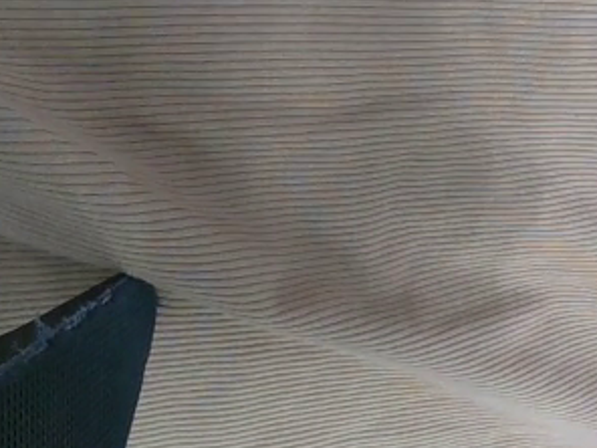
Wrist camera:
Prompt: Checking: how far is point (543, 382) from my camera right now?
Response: Close to 0.203 metres.

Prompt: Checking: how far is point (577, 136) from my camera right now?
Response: Close to 0.175 metres.

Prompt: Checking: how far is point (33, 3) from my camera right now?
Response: Close to 0.132 metres.

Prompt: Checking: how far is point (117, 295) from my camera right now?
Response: Close to 0.137 metres.

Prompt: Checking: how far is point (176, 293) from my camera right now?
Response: Close to 0.162 metres.

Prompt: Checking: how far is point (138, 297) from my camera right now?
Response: Close to 0.146 metres.

